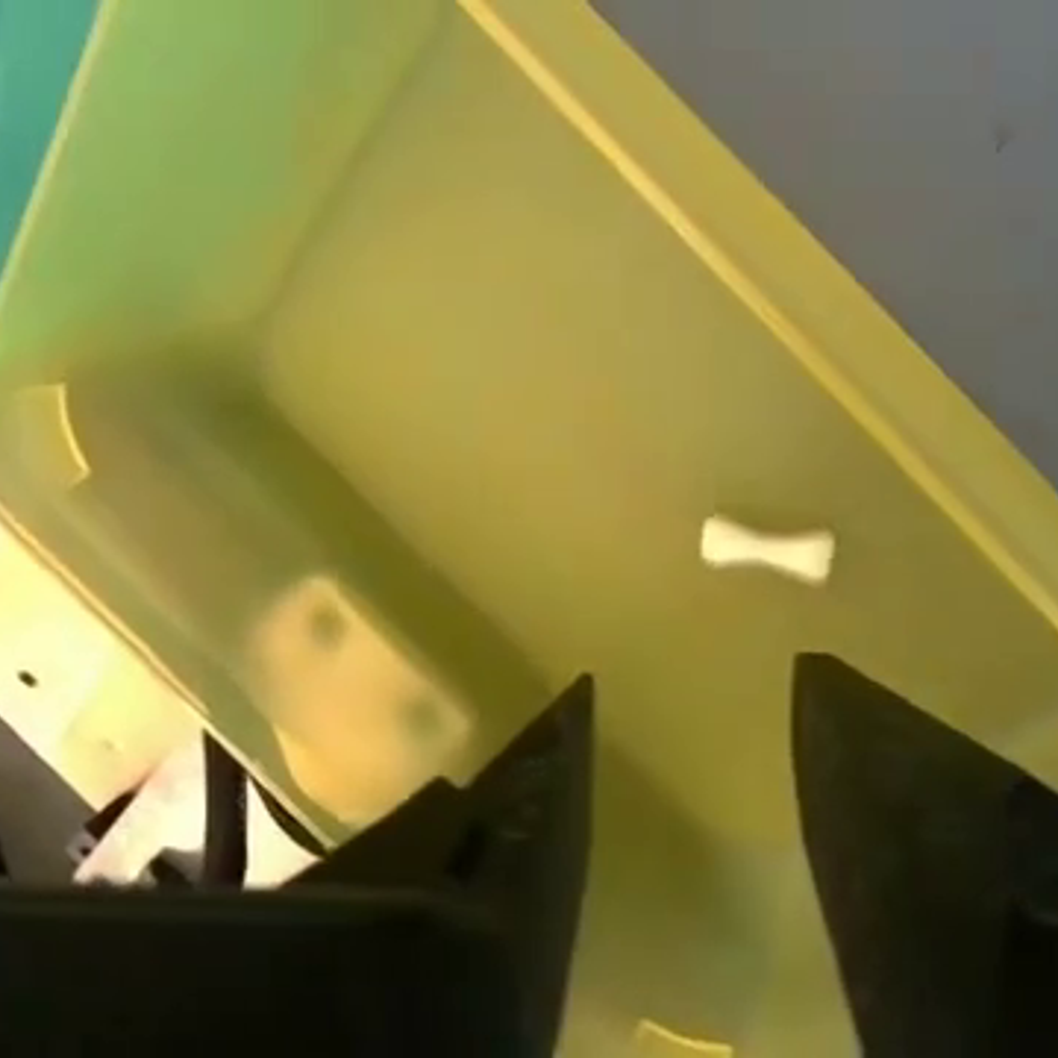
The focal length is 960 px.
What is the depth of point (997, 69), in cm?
14.2
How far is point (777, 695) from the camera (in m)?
0.194
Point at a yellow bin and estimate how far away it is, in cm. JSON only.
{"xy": [371, 386], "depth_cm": 20.0}
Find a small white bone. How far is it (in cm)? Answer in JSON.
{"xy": [765, 551], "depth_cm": 18.0}
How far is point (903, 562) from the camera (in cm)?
17.0
